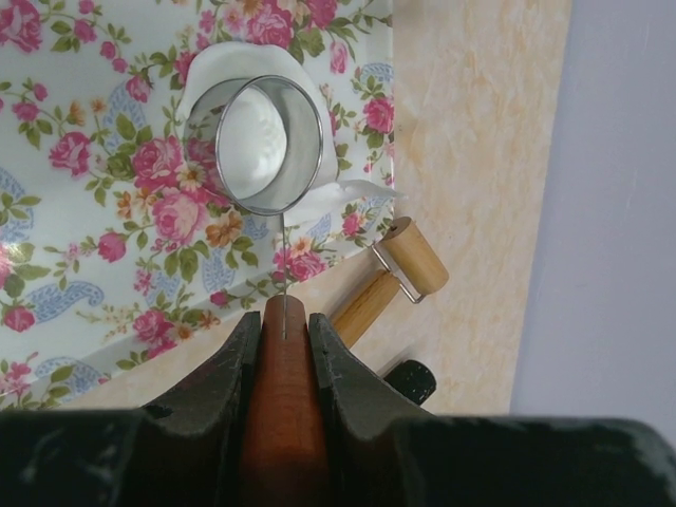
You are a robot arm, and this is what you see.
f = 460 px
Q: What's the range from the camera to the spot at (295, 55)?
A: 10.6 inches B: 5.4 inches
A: A
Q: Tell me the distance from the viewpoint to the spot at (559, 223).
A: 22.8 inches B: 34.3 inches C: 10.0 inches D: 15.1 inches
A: A
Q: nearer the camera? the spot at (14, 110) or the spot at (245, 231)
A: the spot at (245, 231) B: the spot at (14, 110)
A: B
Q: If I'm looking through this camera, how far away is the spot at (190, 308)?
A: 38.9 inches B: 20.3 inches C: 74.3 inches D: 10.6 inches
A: D
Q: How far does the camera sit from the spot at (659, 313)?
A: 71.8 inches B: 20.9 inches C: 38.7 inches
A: B
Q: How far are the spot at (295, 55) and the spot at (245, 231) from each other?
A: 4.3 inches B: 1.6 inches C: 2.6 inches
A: A
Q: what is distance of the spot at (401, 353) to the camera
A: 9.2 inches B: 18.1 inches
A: B
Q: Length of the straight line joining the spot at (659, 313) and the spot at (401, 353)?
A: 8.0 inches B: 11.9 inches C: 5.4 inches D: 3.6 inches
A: B
